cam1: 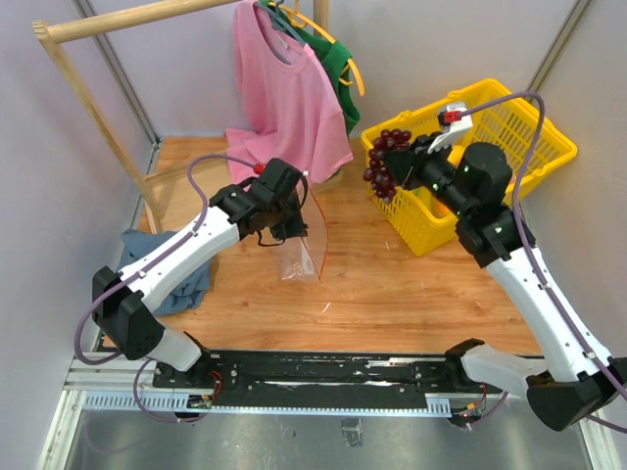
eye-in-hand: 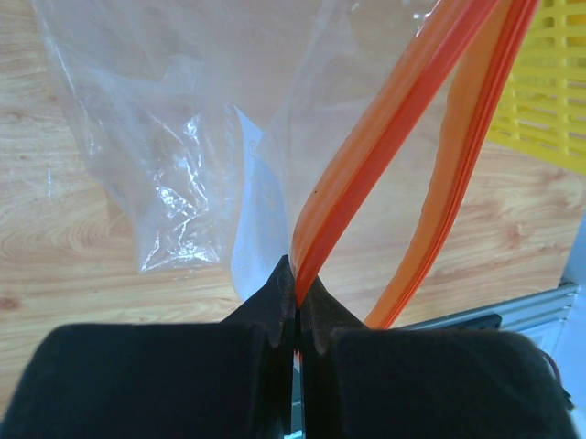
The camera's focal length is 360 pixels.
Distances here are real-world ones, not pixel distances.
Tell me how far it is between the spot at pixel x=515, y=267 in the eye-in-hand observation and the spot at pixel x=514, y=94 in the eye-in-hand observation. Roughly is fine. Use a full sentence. The Euclidean distance from the spot at pixel x=515, y=267 in the eye-in-hand observation to the spot at pixel x=514, y=94 in the eye-in-hand observation measures 0.32 meters.
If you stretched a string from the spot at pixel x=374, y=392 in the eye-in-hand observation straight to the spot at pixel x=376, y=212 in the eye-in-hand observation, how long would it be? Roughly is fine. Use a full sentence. A straight line from the spot at pixel x=374, y=392 in the eye-in-hand observation to the spot at pixel x=376, y=212 in the eye-in-hand observation would be 0.37 meters long.
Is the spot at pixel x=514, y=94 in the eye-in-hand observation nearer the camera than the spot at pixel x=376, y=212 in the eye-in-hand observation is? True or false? true
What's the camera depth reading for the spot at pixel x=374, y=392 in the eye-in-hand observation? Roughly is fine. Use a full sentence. The z-distance from the camera to the spot at pixel x=374, y=392 in the eye-in-hand observation is 0.03 meters.
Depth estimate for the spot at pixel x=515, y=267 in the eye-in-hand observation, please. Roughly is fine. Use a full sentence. The camera depth at the spot at pixel x=515, y=267 in the eye-in-hand observation is 0.55 meters.
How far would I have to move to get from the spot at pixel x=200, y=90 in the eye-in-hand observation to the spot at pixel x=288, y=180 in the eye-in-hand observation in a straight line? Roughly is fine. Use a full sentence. The 3D distance between the spot at pixel x=200, y=90 in the eye-in-hand observation and the spot at pixel x=288, y=180 in the eye-in-hand observation comes to 0.10 meters.
